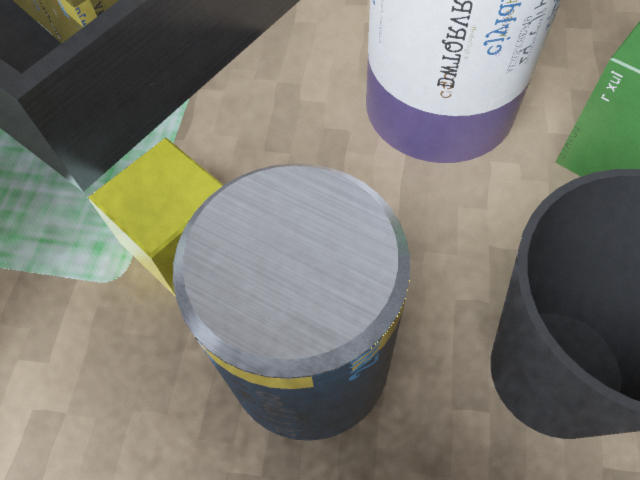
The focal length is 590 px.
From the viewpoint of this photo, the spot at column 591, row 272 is 25 cm away.
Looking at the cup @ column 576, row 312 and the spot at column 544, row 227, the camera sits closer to the spot at column 544, row 227.
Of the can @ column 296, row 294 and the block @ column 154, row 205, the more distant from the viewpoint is the block.
